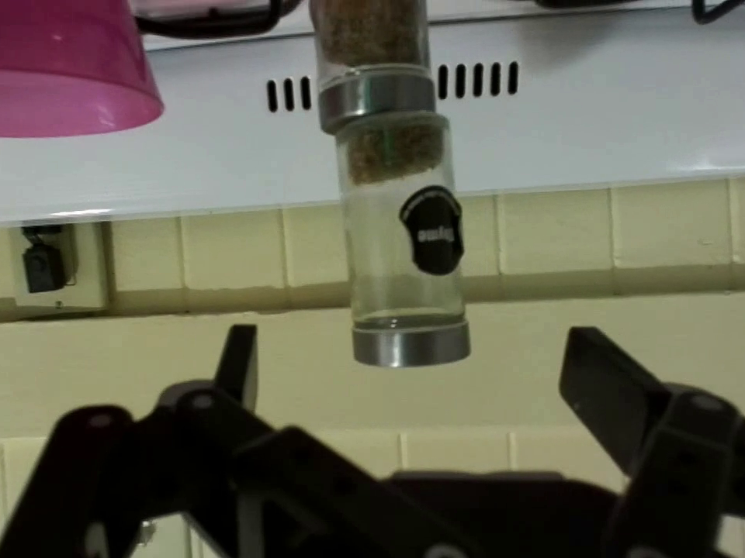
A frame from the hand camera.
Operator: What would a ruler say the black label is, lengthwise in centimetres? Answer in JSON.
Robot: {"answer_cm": 3}
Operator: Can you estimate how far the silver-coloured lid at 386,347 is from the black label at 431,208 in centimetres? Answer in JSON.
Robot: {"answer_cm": 5}
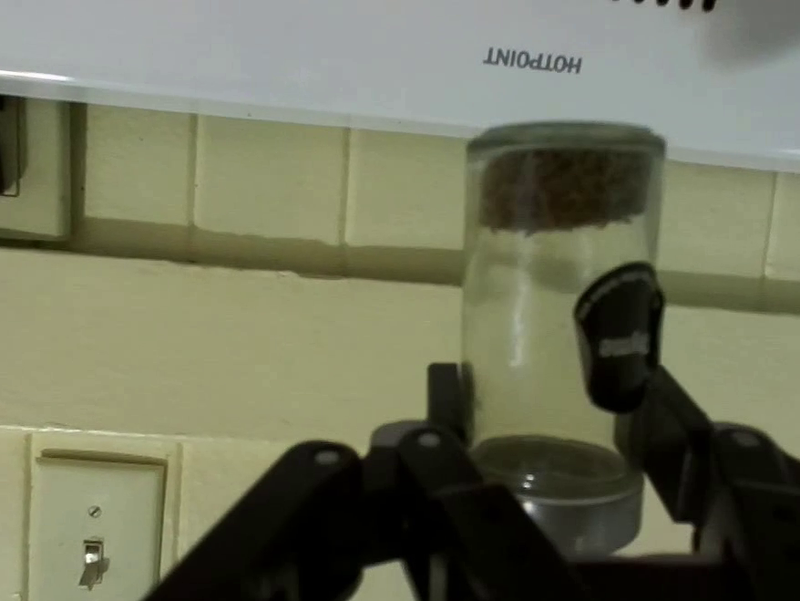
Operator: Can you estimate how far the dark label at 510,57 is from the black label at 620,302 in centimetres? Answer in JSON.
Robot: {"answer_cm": 21}
